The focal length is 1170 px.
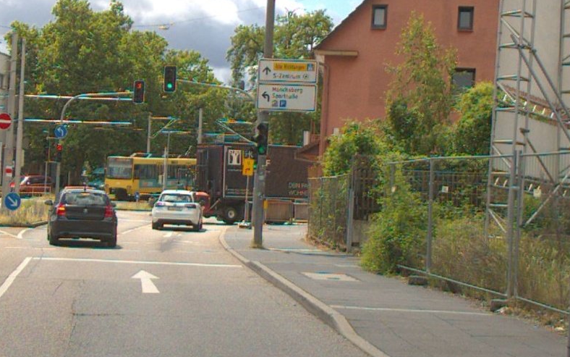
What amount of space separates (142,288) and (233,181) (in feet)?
124

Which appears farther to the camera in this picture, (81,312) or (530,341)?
(81,312)

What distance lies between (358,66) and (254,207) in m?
8.19

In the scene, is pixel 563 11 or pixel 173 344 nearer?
pixel 173 344

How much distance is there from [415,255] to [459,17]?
24581 millimetres

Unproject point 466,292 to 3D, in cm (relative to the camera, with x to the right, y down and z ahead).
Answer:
(264, 160, 1758)

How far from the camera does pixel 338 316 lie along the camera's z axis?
44.5ft

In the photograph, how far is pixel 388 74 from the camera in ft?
145

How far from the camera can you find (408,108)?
37511 millimetres

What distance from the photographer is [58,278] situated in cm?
1856

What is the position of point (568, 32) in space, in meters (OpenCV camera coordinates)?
(5.24, -2.59, 22.67)

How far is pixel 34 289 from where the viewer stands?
16.4 metres

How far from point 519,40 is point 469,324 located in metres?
8.20

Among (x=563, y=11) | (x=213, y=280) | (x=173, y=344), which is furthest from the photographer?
(x=563, y=11)

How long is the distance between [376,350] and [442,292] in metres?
6.43

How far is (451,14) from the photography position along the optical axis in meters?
44.1

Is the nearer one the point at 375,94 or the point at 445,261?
the point at 445,261

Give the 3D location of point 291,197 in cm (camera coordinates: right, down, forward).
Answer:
(31, 87, 5663)

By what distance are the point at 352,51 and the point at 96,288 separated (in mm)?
28338

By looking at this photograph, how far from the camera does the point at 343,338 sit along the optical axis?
1228cm

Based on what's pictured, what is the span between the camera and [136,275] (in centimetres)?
2000

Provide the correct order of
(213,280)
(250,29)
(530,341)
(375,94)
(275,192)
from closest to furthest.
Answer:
(530,341)
(213,280)
(375,94)
(275,192)
(250,29)

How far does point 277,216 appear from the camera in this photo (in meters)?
53.8
